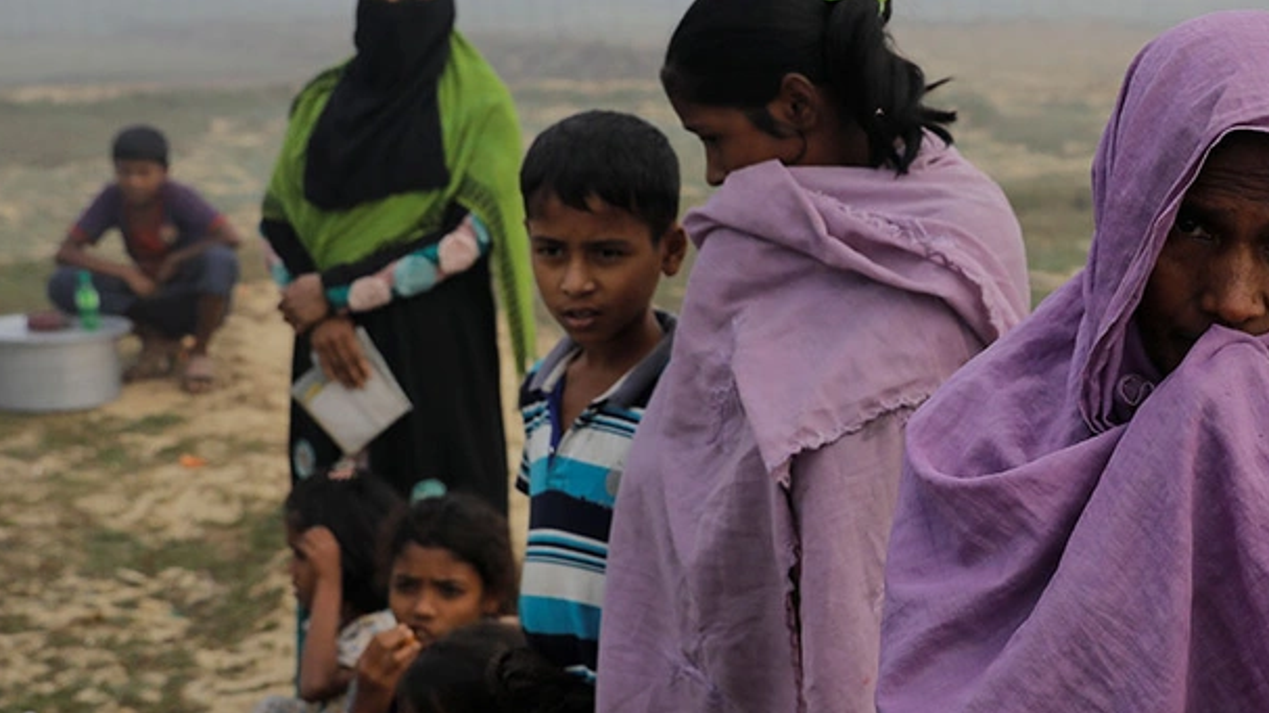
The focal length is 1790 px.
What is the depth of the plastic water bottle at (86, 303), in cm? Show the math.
Opposite edges: (83, 269), (91, 329)
Physical span: about 26.4 cm
Apparent span = sqrt((91 - 83)^2 + (329 - 269)^2) = 61 px
Depth = focal length * physical span / apparent span = 1790 * 26.4 / 61 = 774.7 cm
